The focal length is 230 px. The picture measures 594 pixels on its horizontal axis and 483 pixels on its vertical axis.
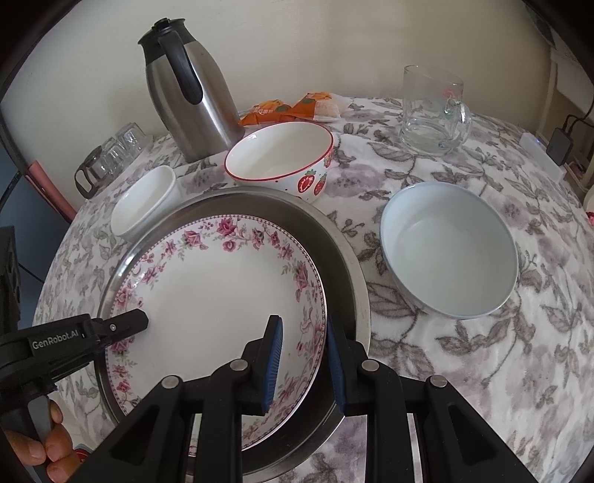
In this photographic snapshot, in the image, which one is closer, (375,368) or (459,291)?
(375,368)

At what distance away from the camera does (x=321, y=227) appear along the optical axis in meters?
0.154

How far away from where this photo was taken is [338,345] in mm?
89

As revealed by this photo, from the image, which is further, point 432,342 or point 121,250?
point 121,250

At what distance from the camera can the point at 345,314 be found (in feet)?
0.405

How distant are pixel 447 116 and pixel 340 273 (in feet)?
0.798

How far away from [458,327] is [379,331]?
0.226 feet

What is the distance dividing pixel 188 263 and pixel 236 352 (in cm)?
9.4

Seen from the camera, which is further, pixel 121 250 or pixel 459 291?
pixel 121 250

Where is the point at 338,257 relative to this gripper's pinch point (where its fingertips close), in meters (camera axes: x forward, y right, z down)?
(0.012, 0.022, -0.039)

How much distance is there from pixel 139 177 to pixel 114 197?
0.276 ft

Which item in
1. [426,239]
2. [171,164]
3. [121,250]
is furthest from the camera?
[171,164]

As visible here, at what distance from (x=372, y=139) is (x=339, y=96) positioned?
0.417 ft

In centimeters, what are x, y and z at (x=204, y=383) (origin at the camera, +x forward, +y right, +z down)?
(6.9, -3.5, 4.5)

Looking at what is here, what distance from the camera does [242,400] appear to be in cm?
6.3

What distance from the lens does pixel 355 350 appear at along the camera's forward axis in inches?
3.42

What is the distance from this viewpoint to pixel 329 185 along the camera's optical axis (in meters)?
0.250

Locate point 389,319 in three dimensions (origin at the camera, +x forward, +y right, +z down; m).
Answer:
(0.166, 0.069, 0.045)

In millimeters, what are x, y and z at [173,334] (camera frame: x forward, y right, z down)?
(159, -104, 59)

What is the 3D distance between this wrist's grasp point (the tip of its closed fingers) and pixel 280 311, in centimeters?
2.9

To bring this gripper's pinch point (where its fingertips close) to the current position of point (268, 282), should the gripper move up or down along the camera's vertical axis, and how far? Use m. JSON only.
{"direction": "up", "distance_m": 0.022}

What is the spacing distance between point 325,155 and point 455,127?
0.597 feet

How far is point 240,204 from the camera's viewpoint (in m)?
0.188

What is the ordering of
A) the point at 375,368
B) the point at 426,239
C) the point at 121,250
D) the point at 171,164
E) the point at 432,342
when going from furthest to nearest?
the point at 171,164, the point at 121,250, the point at 426,239, the point at 432,342, the point at 375,368

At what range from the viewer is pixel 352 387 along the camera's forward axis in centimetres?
6.8

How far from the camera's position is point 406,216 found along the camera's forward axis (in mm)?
167

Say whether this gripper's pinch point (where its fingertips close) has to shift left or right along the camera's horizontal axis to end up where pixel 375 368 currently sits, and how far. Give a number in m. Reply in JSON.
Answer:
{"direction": "right", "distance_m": 0.025}
